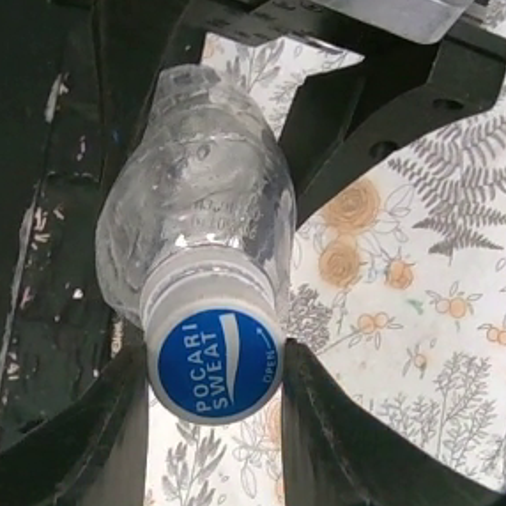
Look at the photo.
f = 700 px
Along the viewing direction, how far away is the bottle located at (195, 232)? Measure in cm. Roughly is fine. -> about 17 cm
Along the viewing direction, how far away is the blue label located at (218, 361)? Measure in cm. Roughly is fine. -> about 14 cm
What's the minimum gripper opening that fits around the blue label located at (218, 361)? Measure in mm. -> about 24 mm
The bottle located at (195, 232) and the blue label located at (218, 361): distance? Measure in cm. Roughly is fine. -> about 4 cm
